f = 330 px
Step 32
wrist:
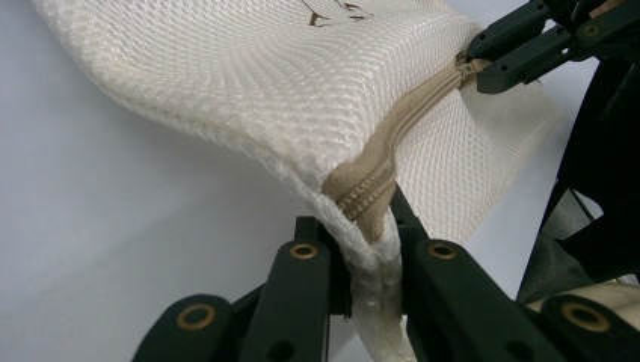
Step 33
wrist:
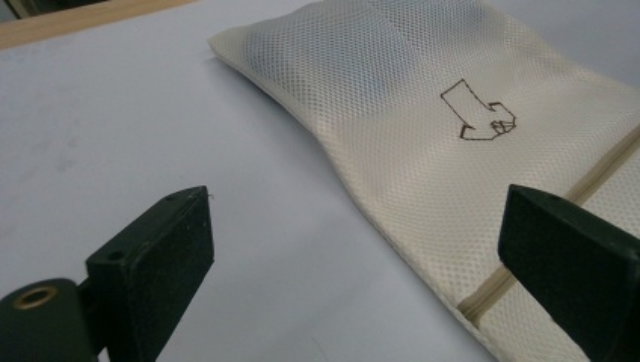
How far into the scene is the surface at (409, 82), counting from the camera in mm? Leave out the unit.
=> 270
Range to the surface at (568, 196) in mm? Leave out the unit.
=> 224
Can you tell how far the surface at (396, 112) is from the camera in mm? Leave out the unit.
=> 253
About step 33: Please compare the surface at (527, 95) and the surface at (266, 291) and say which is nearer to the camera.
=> surface at (266, 291)
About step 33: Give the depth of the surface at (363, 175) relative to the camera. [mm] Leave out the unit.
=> 221
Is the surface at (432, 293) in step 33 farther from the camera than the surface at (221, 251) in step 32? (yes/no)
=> yes
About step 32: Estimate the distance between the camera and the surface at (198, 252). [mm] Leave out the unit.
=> 108
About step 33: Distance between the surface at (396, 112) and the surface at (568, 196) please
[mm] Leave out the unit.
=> 133
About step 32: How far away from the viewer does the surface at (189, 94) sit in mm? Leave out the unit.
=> 89
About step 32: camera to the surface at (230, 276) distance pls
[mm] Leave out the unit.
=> 109
